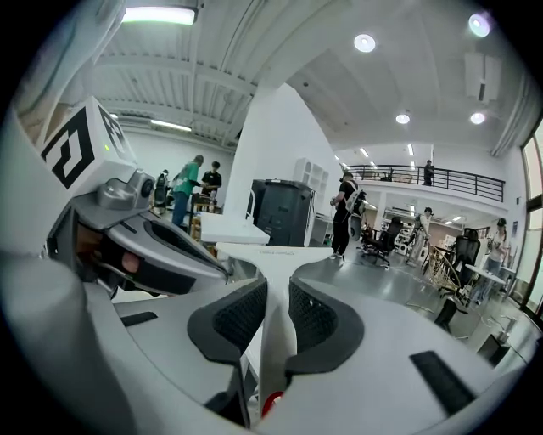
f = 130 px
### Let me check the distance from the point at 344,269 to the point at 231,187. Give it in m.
The distance of the point at 344,269 from the point at 231,187 is about 1.96 m.

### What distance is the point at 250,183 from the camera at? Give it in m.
The point at 250,183 appears at a camera distance of 1.47 m.

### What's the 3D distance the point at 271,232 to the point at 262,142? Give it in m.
Measured point to point, the point at 271,232 and the point at 262,142 are 1.12 m apart.

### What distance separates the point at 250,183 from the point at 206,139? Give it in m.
Measured in 3D, the distance from the point at 250,183 to the point at 206,139 is 3.57 m.

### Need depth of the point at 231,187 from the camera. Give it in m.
In camera coordinates, the point at 231,187 has a depth of 1.45 m.

